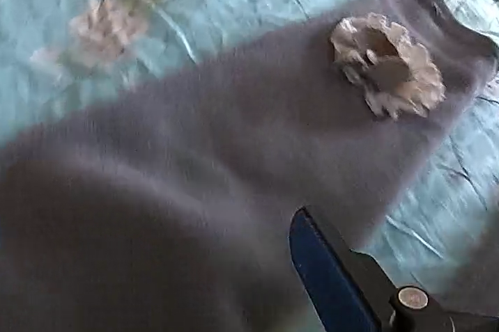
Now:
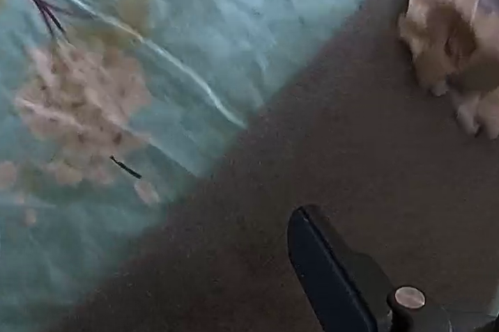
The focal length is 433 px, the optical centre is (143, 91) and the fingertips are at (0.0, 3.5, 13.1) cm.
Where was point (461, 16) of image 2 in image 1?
[386, 39]
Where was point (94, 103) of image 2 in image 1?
[115, 32]
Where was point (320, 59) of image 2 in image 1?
[263, 40]
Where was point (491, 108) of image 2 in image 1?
[396, 100]
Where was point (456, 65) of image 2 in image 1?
[369, 64]
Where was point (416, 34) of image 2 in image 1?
[342, 41]
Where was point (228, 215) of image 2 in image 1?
[171, 100]
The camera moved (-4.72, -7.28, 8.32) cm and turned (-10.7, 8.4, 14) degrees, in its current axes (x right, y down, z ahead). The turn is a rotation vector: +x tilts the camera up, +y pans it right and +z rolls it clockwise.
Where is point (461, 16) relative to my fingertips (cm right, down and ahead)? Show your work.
Match in image 1: (386, 39)
Lens distortion: too large to triangulate
Estimated depth ≈ 15.4 cm
Right of the camera ≈ 14.3 cm
Down from the camera ≈ -3.4 cm
From the fingertips = (right, down, depth) - fingertips = (14.3, -3.4, 15.4) - (0.0, 3.5, 13.1) = (14.3, -6.9, 2.3) cm
Between the fingers? no
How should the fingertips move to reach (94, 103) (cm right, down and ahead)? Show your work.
Match in image 1: (115, 32)
Lens distortion: small
Without the rotation = (115, 32) rotated by (10.7, -8.4, -14) degrees = (23, -38)
Disparity in y = -38 - 103 = -141 px
Pixels from centre = -38 - 91 = -129 px
Depth = (focal length * move down - pixels from centre * move ahead) / disparity = (433 * (-7.28) - (-129) * 8.32) / (-141) = (-3152.24 - (-1073.28)) / (-141) = -2078.96 / (-141) = 14.7 cm
Right of the camera = (x - centre x) * depth / focal length = (94 - 143) * 14.7 / 433 = -1.7 cm
Down from the camera = (y - centre y) * depth / focal length = (103 - 91) * 14.7 / 433 = 0.4 cm
From the fingertips = (right, down, depth) - fingertips = (-1.7, 0.4, 14.7) - (0.0, 3.5, 13.1) = (-1.7, -3.1, 1.6) cm
Between the fingers? no
